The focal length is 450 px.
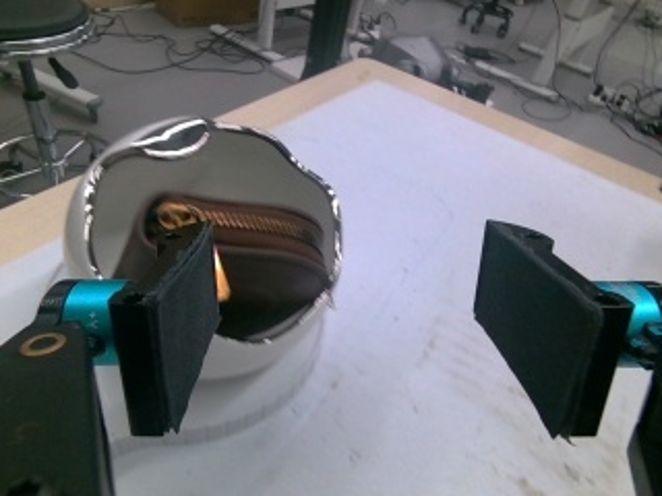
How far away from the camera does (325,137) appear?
1.529 ft

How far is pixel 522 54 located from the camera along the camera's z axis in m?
2.87

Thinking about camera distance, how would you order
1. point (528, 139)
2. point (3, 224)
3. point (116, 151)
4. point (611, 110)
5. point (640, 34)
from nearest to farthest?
point (116, 151)
point (3, 224)
point (528, 139)
point (611, 110)
point (640, 34)

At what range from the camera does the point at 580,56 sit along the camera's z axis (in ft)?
9.31

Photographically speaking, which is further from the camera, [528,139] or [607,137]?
[607,137]

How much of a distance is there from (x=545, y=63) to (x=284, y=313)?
2.71 m

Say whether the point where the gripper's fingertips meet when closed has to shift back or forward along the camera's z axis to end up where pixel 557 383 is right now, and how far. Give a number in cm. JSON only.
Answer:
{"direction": "back", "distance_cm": 3.4}

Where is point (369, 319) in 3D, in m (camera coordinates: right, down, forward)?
(0.025, 0.048, 0.302)

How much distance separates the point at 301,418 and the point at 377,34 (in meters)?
2.74

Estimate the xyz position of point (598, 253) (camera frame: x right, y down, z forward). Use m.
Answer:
(0.239, 0.005, 0.412)

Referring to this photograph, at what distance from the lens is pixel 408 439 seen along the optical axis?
0.25m

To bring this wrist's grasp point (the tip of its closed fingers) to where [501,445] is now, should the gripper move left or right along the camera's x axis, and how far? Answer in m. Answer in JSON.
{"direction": "right", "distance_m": 0.091}

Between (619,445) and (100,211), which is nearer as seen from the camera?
(100,211)

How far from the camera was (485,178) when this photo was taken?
0.47m

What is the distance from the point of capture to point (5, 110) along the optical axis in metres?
1.47

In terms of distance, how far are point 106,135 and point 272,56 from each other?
96.6cm

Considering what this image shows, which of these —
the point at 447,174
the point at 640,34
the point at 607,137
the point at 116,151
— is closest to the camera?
the point at 116,151

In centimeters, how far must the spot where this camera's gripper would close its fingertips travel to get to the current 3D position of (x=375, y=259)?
23.4

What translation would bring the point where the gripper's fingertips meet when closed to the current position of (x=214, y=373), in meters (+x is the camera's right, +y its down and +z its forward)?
(-0.058, 0.051, 0.092)

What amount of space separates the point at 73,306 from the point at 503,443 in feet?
0.82

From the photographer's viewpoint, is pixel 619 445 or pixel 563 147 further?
pixel 563 147

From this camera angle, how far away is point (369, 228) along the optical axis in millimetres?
372

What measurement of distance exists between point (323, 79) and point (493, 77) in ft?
7.24

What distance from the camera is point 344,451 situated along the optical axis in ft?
0.77

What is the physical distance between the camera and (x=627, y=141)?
2.22 meters

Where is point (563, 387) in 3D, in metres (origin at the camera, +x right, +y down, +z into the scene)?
(0.039, 0.024, 0.078)

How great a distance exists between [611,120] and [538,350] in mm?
2759
